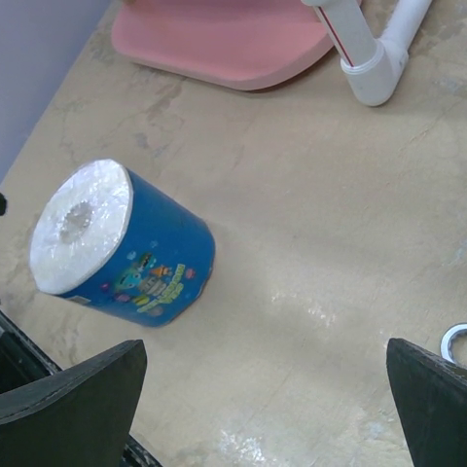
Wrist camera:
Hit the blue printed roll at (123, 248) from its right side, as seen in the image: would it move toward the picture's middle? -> No.
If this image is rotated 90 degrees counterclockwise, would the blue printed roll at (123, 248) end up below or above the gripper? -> Below.
